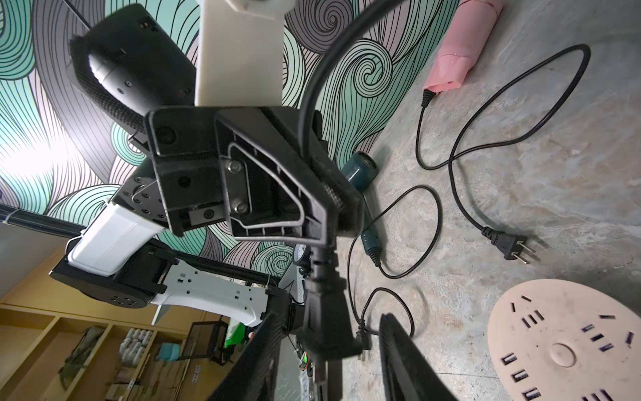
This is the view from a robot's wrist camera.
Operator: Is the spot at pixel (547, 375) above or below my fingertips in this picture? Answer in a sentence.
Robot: The spot at pixel (547, 375) appears below the fingertips in the picture.
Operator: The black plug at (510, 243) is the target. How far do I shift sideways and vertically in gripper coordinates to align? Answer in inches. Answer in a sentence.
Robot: Move the gripper 7.6 inches to the right and 2.2 inches down.
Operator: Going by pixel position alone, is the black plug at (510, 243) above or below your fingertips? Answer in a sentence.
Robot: The black plug at (510, 243) appears above the fingertips in the photo.
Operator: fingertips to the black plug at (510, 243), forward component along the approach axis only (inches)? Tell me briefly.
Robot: Close to 5.2 inches.
